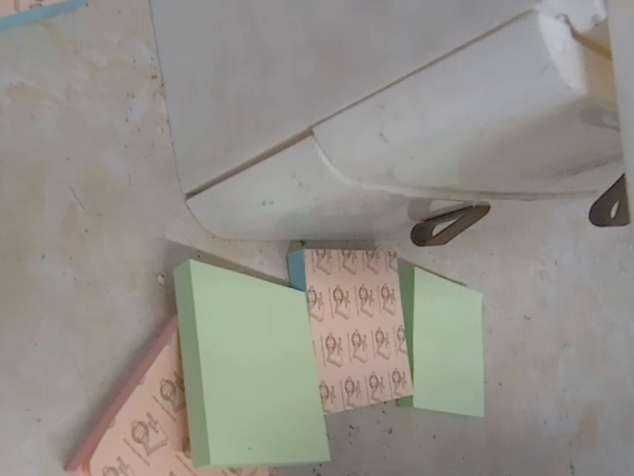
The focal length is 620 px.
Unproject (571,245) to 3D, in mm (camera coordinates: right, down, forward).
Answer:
(214, 11, 586)

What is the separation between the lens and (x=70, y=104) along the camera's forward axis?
23.6cm

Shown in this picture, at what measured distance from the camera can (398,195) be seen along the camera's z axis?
0.265 meters

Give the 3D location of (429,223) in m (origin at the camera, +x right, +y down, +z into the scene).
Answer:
(0.056, -0.005, 0.341)

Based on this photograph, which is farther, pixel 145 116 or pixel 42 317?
pixel 145 116

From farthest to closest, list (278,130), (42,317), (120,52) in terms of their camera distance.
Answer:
1. (120,52)
2. (278,130)
3. (42,317)

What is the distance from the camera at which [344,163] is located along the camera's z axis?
0.743ft

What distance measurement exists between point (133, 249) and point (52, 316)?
0.148 ft

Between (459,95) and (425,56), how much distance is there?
1.4 centimetres

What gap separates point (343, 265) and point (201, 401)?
0.123 metres

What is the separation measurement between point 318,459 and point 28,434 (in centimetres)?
13.1

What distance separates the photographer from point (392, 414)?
1.160 ft

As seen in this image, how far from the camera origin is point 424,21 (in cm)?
19.2

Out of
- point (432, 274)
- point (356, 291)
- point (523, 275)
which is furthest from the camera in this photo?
point (523, 275)

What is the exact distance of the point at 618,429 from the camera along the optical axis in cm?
60.2

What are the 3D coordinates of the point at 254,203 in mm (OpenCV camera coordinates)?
(-26, -12, 255)

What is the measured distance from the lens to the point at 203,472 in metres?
0.242

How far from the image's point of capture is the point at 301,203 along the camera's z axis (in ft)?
0.830

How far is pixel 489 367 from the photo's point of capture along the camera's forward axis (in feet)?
1.454

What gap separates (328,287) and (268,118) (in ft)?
0.360

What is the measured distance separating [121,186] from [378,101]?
107 millimetres

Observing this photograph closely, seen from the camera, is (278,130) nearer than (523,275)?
Yes
